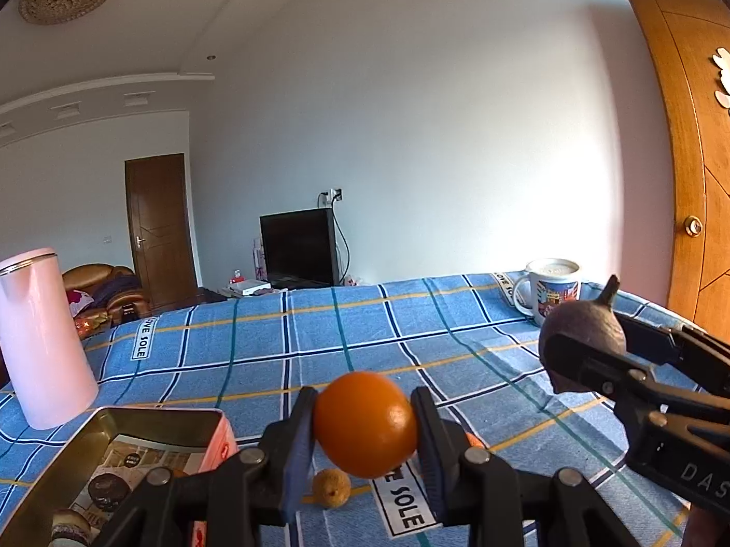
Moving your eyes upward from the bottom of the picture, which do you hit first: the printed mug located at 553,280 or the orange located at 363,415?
The orange.
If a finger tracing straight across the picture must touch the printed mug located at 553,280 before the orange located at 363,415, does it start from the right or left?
Right.
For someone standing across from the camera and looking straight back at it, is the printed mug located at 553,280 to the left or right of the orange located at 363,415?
Left.
